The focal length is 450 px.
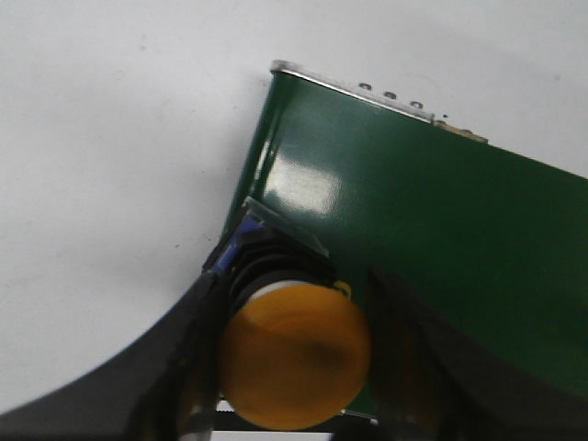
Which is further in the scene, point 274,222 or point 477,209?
point 477,209

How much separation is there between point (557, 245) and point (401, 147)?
101mm

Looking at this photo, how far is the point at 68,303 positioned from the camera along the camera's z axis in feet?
0.88

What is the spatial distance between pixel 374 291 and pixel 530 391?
52 mm

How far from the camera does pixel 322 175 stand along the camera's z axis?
21.5cm

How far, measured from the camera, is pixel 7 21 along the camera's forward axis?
24.9 cm

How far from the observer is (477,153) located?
0.23 m

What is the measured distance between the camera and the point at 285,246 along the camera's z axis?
0.15 m

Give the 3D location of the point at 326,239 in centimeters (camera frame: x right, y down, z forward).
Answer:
(1.6, 1.9, 21.9)

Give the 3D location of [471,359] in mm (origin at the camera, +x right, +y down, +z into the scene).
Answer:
(30, 27, 77)

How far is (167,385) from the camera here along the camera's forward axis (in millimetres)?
70

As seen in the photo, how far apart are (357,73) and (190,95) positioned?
0.343ft

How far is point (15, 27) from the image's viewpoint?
0.25 metres

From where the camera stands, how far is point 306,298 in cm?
10.5

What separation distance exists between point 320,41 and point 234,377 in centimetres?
22.6

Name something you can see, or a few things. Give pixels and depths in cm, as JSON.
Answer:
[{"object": "yellow push-button", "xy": [292, 353], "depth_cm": 10.3}, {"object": "green conveyor belt", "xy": [441, 231], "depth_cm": 22.8}]

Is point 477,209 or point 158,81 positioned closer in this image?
point 477,209

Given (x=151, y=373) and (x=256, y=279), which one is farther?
(x=256, y=279)
